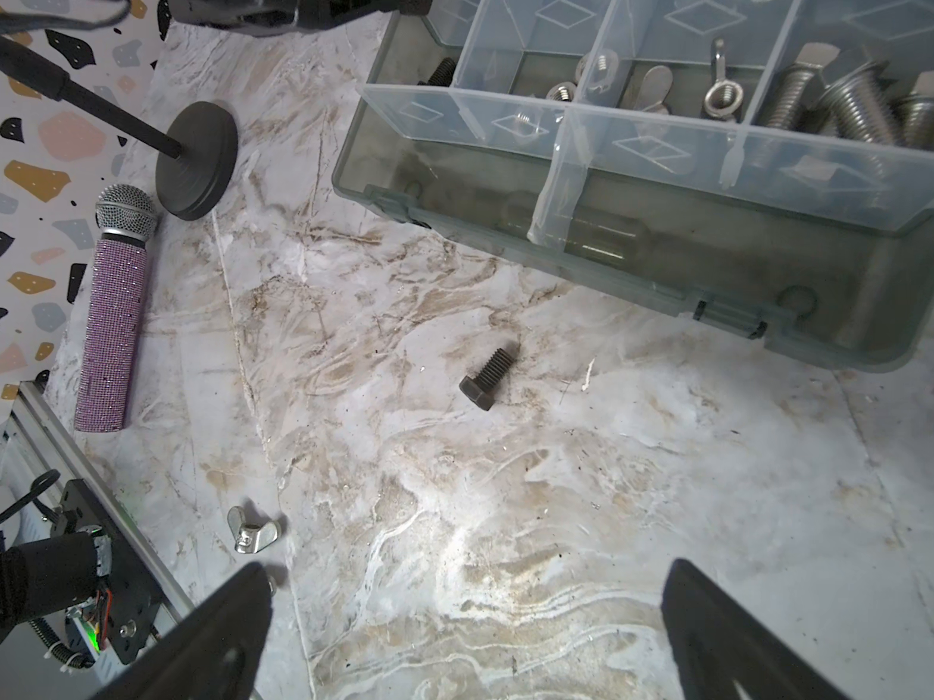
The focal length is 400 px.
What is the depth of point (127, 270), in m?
0.411
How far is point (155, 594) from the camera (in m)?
0.364
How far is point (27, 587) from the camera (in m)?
0.339
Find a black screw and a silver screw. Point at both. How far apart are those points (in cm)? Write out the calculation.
Black screw: at (478, 388), depth ≈ 23.3 cm
Silver screw: at (926, 105), depth ≈ 16.2 cm
Gap in the image plane ≈ 21.2 cm
Depth gap = 23.3 - 16.2 = 7.1 cm
Distance = √(gap in the image plane² + depth gap²) = √(21.2² + 7.1²) = 22.4 cm
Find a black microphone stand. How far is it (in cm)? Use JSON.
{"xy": [196, 147], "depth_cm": 39.6}
